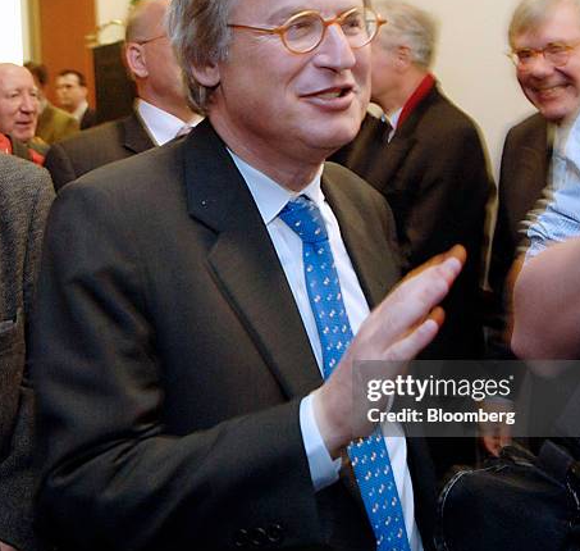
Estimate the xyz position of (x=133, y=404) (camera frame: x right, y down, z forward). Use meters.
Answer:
(-0.19, 0.16, 1.20)

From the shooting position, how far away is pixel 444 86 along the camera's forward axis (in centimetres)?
438

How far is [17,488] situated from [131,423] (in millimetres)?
557

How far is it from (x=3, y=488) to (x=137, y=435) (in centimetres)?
54

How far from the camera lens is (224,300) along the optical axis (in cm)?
130

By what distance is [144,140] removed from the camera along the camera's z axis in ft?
11.1

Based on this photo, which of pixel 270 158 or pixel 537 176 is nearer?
pixel 270 158

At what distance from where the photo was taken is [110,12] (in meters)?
8.40

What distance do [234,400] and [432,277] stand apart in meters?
0.34

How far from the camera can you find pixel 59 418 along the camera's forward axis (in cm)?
120

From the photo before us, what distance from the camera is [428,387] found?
1.50m

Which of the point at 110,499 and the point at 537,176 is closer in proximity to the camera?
the point at 110,499

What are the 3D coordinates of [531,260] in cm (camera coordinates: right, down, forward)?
(29, -2, 116)

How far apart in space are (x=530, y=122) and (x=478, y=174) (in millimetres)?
249

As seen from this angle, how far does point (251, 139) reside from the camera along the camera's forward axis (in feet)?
4.75

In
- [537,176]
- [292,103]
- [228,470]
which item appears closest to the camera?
[228,470]

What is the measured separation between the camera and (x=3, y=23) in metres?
12.8

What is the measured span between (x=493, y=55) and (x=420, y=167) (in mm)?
1071

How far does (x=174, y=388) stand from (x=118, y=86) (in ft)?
13.6

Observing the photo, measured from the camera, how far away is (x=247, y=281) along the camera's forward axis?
1.32 meters

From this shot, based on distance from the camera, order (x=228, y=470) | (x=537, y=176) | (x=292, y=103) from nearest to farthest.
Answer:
1. (x=228, y=470)
2. (x=292, y=103)
3. (x=537, y=176)

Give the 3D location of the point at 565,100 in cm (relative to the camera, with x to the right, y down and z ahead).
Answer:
(82, -52, 289)
